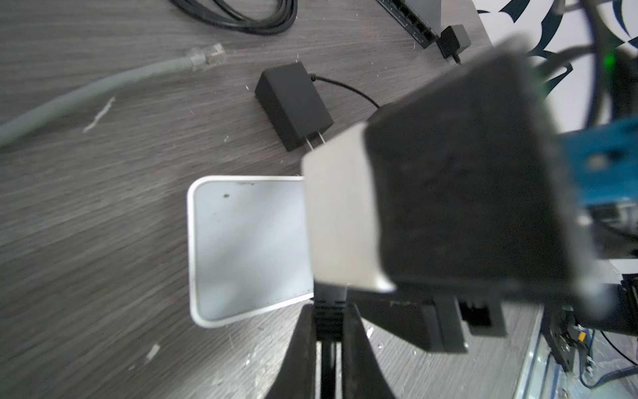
Q: Can you estimate how far the white switch near (248, 242) is from the black adapter near (293, 103) in inches?
A: 3.5 inches.
Q: How far is the black adapter near (293, 103) from where the picture was taken in inches?
A: 6.0 inches.
Q: Who is nearer to the camera, the white switch near (248, 242) or pixel (563, 358)?
A: The white switch near (248, 242).
Q: Could you estimate how far pixel (185, 278) is from the camera in inches?
A: 4.8 inches.
Q: When you look at this picture and think about how far things are from the camera, which would you say is nearer, pixel (80, 167) or pixel (227, 116)?
A: Pixel (80, 167).
Q: Distance from camera: which is greater, pixel (111, 367) or pixel (115, 72)?
A: Pixel (115, 72).
Q: How far away does pixel (142, 303) sit from the point where this was shot in inches?
A: 4.3 inches.
